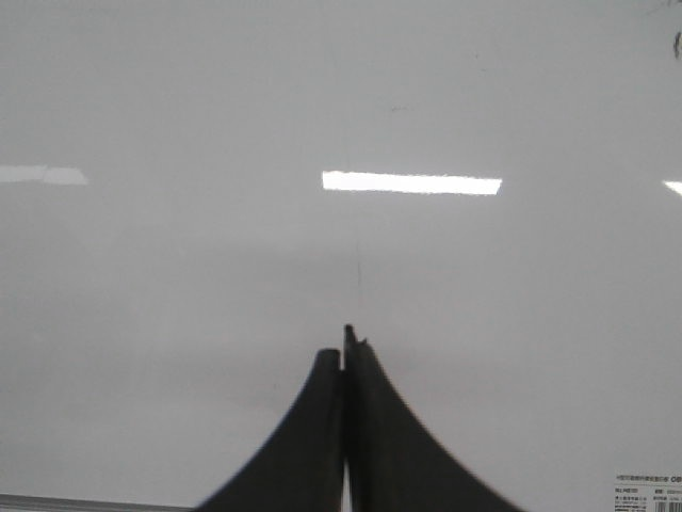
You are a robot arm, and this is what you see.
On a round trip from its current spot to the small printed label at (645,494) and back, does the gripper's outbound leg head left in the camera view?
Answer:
no
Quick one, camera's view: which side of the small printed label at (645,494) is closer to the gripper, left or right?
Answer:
left
